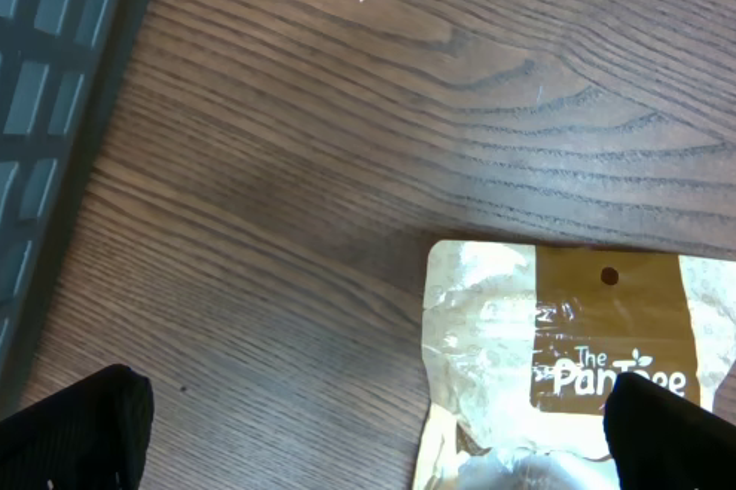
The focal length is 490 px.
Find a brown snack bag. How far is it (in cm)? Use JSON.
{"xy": [550, 318], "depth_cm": 18.8}
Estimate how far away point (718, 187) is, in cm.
21.9
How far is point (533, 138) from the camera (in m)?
0.224
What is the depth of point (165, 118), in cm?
23.7
